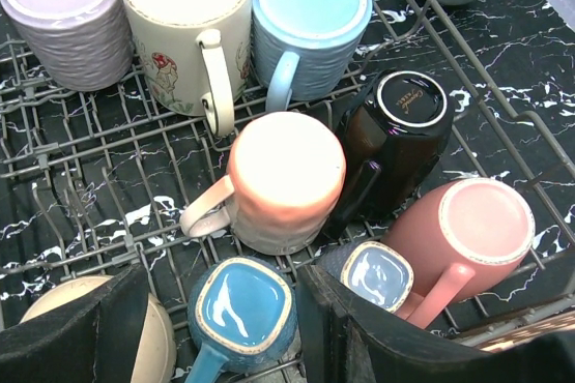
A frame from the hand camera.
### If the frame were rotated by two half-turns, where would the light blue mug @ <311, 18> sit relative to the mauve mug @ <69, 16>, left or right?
right

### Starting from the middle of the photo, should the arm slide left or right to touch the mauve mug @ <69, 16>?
left

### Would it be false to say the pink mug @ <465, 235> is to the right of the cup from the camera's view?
no

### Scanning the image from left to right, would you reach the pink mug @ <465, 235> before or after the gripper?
after

